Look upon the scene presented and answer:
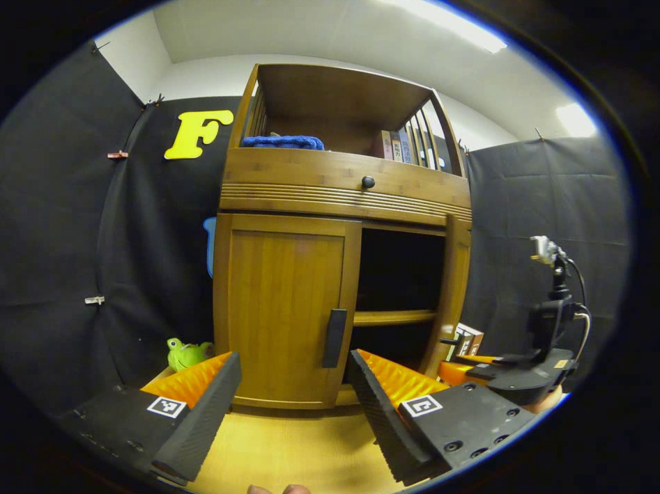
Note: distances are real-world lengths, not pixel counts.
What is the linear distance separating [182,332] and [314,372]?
0.70 meters

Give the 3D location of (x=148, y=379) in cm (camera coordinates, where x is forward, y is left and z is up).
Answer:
(63.4, 87.1, -77.4)

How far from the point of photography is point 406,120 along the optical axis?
74.3 cm

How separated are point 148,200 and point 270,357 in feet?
2.75

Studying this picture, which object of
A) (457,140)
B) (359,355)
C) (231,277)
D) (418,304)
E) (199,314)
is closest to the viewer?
(359,355)

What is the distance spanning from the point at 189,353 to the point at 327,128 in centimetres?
105.6

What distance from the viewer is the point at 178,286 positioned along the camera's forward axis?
2.427ft

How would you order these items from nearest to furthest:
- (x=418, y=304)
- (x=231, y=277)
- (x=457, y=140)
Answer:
(x=231, y=277) < (x=418, y=304) < (x=457, y=140)

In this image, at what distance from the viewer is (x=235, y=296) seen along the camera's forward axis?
38.9 centimetres

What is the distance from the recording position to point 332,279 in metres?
0.43

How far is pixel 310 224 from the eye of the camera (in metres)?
0.41

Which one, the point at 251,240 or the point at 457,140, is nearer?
the point at 251,240

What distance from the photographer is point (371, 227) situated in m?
0.44

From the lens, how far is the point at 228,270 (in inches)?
15.07

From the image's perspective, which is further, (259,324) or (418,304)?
(418,304)

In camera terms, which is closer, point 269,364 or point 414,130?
point 269,364

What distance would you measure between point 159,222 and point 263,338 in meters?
0.72

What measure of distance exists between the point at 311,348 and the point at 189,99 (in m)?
1.39

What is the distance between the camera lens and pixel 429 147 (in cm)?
67.0

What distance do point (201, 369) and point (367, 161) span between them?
0.48m

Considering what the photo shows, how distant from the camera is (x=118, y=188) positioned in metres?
0.59

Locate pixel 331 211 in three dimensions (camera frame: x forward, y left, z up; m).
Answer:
(0.420, -0.004, 0.076)

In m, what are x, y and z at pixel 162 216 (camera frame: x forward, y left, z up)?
(0.713, 0.677, 0.151)
